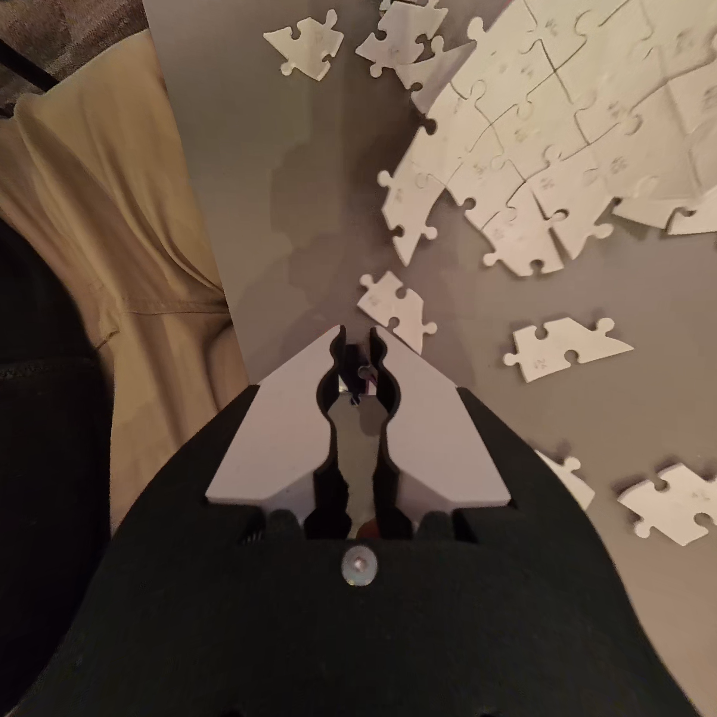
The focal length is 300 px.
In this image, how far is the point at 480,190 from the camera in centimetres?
13.9

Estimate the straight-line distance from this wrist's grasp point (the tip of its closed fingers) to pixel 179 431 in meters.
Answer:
0.14

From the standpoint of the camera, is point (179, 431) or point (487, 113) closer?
point (487, 113)

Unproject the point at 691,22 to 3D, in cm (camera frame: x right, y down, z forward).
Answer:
(9.8, -9.8, 8.8)

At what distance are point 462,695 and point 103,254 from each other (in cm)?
24.2

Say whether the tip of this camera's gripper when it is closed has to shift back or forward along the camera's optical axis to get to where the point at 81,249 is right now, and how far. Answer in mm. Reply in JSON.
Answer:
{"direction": "forward", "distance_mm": 43}

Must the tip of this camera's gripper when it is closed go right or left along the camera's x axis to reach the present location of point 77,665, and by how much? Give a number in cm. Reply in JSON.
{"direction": "left", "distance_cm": 4.0}

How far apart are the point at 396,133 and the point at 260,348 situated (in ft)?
0.43

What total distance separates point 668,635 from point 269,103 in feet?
1.03

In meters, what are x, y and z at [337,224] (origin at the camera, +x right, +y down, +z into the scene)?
(-0.011, -0.070, 0.158)

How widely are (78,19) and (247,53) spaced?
67.67 inches

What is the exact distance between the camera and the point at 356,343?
158 millimetres

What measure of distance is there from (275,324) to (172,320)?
0.260ft

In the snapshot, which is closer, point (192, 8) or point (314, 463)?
point (314, 463)

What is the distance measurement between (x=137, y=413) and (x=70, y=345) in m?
0.06

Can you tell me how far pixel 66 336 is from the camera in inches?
7.27

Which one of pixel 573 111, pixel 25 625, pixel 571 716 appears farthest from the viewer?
pixel 25 625

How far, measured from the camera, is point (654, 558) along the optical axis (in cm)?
12.7

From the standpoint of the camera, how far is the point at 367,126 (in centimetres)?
15.2

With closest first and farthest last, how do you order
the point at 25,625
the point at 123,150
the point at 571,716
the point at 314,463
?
the point at 571,716 < the point at 314,463 < the point at 25,625 < the point at 123,150

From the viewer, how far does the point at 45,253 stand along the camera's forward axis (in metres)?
0.20

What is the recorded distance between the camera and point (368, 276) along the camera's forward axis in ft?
0.51

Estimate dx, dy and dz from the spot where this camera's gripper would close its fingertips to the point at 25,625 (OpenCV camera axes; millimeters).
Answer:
(-178, 157, 8)

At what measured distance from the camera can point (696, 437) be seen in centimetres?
12.2

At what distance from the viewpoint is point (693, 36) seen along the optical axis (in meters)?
0.09

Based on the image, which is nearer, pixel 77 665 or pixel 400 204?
pixel 77 665

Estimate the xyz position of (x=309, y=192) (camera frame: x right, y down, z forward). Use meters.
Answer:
(-0.026, -0.089, 0.162)
